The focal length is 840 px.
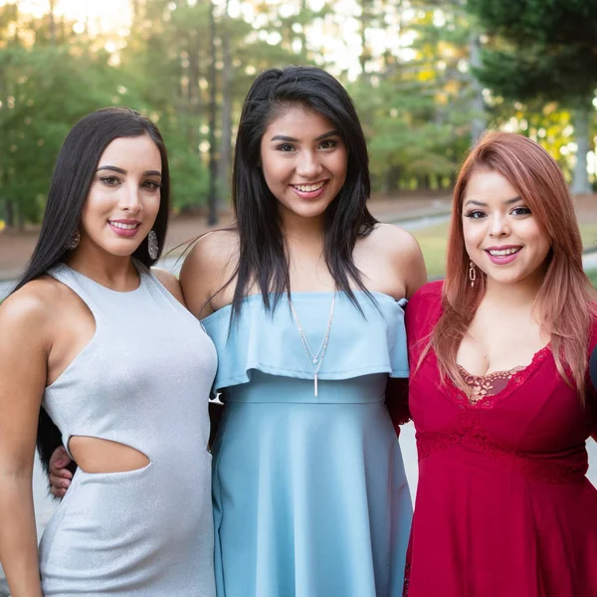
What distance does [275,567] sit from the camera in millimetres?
2609

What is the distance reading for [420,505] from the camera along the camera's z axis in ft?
7.89

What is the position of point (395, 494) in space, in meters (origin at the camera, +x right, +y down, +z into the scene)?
(0.32, 0.65, 2.79)

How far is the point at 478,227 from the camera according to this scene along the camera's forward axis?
2375 mm

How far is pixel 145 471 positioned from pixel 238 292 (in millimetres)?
716

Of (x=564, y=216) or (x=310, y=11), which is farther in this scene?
(x=310, y=11)

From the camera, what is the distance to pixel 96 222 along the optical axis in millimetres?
2291

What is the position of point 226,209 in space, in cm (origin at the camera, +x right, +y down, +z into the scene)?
(-292, -361, 3384)

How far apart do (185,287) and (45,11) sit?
2522cm

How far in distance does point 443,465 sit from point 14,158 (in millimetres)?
20111

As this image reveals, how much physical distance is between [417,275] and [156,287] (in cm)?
94

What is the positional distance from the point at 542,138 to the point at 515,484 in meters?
42.9

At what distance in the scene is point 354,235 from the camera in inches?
113

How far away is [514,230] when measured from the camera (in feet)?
7.56

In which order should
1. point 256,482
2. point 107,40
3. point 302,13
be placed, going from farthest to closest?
point 302,13, point 107,40, point 256,482

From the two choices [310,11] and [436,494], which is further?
[310,11]

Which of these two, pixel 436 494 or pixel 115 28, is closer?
pixel 436 494

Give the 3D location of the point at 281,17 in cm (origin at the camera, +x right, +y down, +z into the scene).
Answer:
(-60, -972, 2891)

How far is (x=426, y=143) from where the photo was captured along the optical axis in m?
31.1

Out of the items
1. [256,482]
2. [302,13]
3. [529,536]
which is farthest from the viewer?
[302,13]

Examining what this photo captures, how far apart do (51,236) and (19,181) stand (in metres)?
20.5

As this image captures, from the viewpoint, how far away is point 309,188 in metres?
2.69

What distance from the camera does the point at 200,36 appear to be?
2839cm
